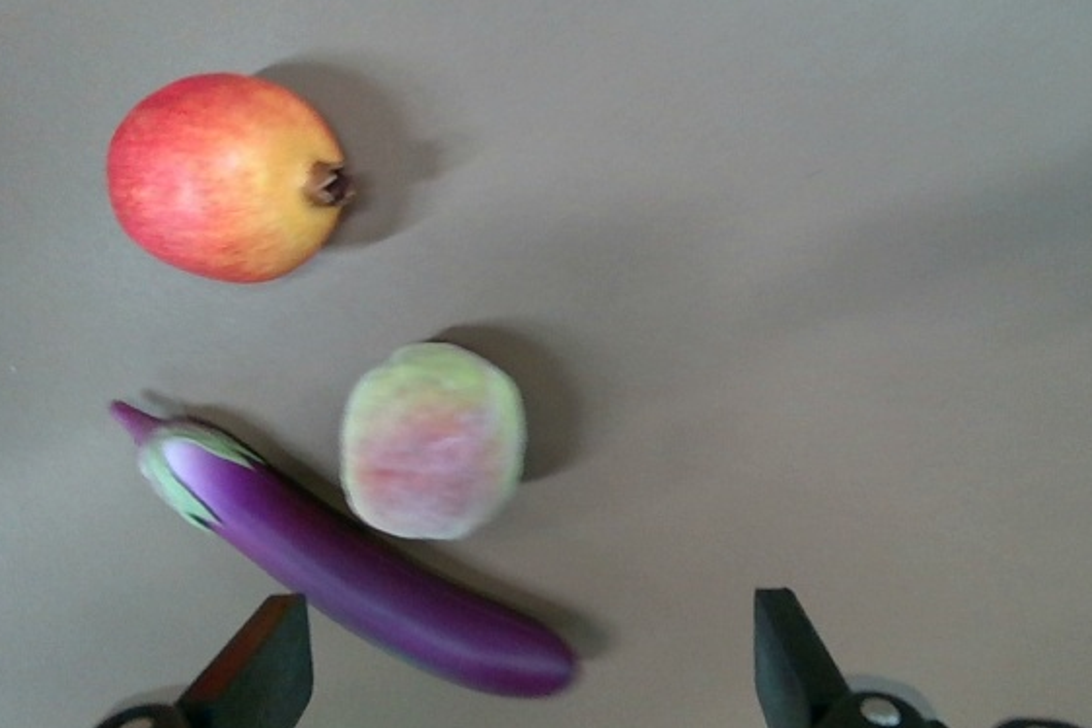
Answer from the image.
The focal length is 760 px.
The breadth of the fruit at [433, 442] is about 7.3cm.
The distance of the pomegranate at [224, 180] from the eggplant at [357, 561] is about 17.5cm.
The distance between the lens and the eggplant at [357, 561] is 33.2cm.
